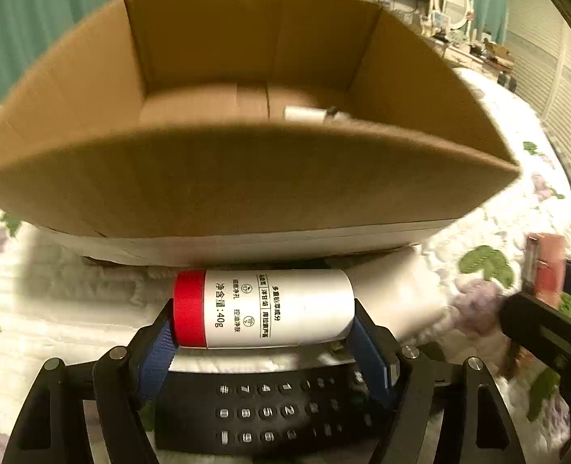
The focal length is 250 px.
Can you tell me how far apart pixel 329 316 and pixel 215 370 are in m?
0.059

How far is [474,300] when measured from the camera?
0.121 meters

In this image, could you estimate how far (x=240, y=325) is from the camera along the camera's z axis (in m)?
0.088

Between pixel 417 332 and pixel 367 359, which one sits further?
pixel 417 332

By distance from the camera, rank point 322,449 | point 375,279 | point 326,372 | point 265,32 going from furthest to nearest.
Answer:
point 265,32, point 375,279, point 326,372, point 322,449

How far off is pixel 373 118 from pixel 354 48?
0.233 ft

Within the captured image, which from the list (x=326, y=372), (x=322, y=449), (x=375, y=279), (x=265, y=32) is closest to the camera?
(x=322, y=449)

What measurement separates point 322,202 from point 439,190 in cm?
4.1

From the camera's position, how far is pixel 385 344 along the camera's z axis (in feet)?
0.263

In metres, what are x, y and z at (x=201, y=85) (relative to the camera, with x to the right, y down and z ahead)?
(-0.074, -0.136, 0.193)

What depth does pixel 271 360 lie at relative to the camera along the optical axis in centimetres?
10.7

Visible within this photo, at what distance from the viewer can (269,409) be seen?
0.086 meters

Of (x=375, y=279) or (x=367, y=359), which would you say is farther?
(x=375, y=279)

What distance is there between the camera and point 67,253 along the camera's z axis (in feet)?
0.376

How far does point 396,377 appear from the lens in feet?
0.217

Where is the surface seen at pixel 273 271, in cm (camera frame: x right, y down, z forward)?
(-0.5, 1.7, 10.4)

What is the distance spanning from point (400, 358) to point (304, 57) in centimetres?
23.5

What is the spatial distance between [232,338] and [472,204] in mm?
113

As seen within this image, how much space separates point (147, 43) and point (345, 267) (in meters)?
0.230

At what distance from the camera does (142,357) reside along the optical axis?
6.4 centimetres

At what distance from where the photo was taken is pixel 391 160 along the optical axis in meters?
0.055

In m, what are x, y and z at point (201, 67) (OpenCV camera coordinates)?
(-0.072, -0.150, 0.182)
